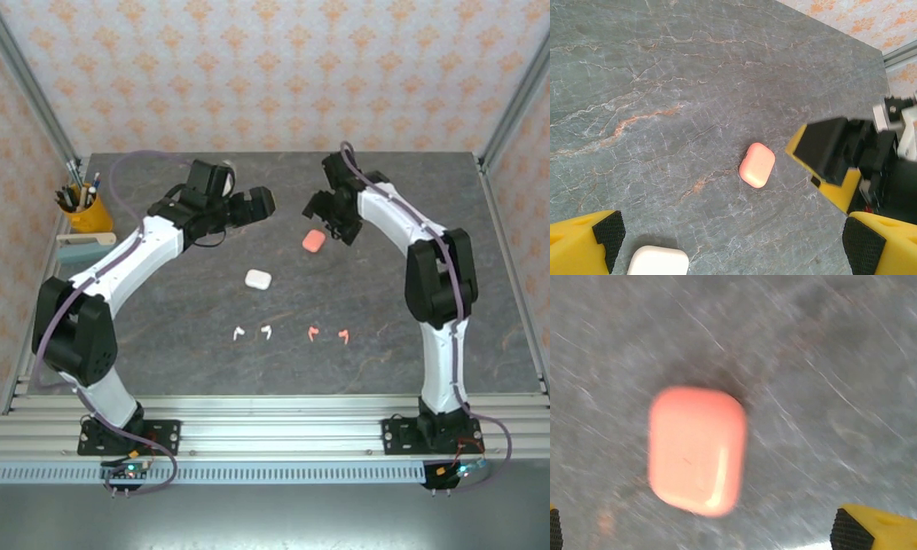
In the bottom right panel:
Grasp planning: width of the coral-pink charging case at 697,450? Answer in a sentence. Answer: The coral-pink charging case at 697,450 has a width of 4.6 centimetres.
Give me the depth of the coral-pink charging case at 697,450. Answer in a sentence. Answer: The coral-pink charging case at 697,450 lies at roughly 14.4 centimetres from the camera.
